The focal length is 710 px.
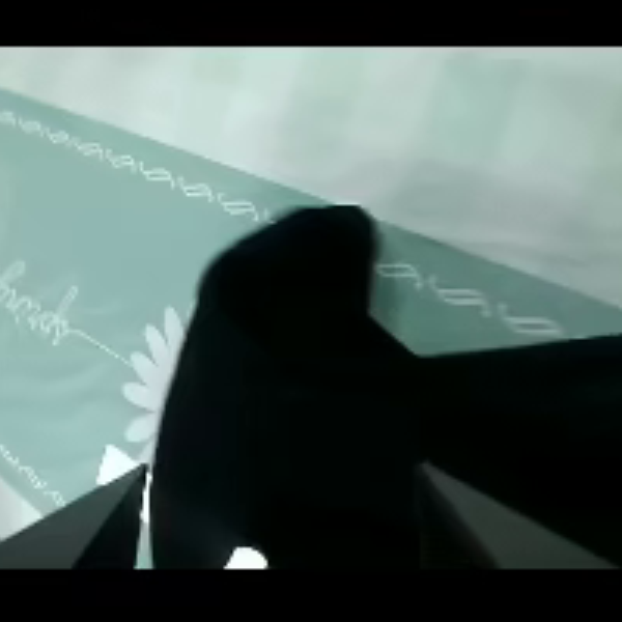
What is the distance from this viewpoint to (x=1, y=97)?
578 millimetres

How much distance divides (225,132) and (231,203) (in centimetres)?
4.4

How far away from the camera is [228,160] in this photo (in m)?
0.422

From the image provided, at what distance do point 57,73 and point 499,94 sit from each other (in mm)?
351

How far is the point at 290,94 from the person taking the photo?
1.298ft

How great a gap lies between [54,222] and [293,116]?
229 millimetres

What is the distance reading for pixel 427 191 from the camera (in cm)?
34.0

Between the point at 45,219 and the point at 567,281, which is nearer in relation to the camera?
the point at 567,281

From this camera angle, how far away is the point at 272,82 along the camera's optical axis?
40.1 centimetres

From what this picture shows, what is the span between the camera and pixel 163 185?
455mm

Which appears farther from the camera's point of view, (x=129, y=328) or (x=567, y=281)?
(x=129, y=328)

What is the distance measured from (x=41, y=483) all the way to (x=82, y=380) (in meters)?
0.094

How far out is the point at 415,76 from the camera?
1.145 feet

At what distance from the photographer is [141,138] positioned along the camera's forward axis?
1.544 feet

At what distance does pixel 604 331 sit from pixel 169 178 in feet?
0.913

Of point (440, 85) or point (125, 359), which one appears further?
point (125, 359)

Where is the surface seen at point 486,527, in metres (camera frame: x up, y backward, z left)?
(-0.046, -0.151, -0.037)

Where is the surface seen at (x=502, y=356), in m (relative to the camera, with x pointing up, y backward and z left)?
(-0.019, -0.303, -0.080)

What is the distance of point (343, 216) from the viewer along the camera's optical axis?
0.359 meters

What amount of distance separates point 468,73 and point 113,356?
0.943ft

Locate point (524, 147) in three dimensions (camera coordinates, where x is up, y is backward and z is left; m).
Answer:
(0.069, -0.311, -0.090)
